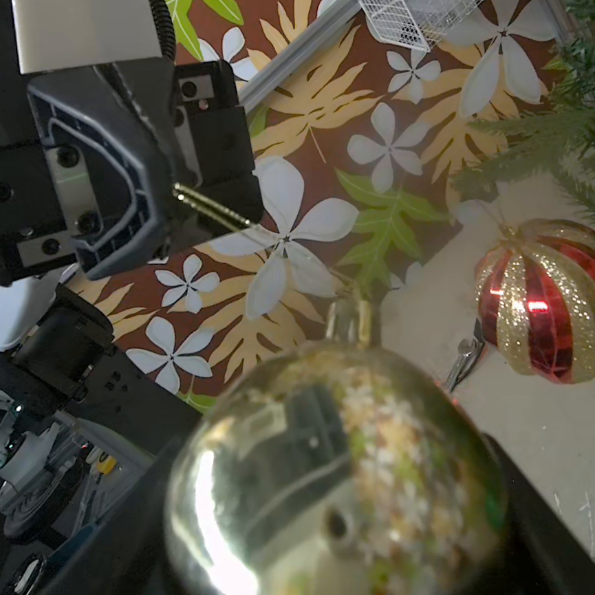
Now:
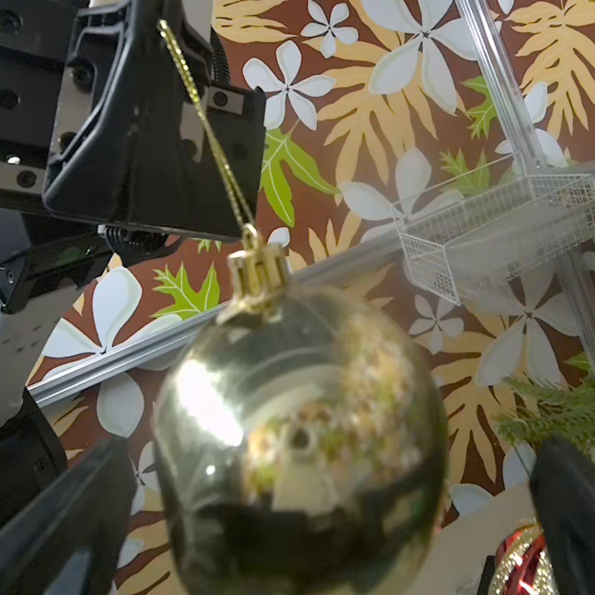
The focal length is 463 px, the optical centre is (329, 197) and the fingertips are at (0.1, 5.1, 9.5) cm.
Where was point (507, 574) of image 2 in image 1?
[482, 286]
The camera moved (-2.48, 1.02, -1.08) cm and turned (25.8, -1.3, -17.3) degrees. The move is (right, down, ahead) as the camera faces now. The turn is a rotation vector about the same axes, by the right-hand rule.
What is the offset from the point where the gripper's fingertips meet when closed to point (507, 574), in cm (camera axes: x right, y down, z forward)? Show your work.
Same point in image 1: (482, 286)
Lens distortion: small
Corrected for the turn = (482, 286) rotated by (-25.8, 1.3, 17.3) degrees = (455, 601)
Parallax in x = 455 - 507 = -52 px
Pixels from centre = 455 - 329 = 126 px
Depth = (focal length × move right - pixels from centre × move ahead) / parallax = (463 × (-2.48) - 126 × (-1.08)) / (-52) = (-1148.24 - (-136.08)) / (-52) = -1012.16 / (-52) = 19.5 cm
Right of the camera ≈ 7.5 cm
Down from the camera ≈ 14.9 cm
Offset = (right, down, depth) - fingertips = (7.5, 14.9, 19.5) - (0.1, 5.1, 9.5) = (7.4, 9.8, 10.0) cm
Between the fingers? no
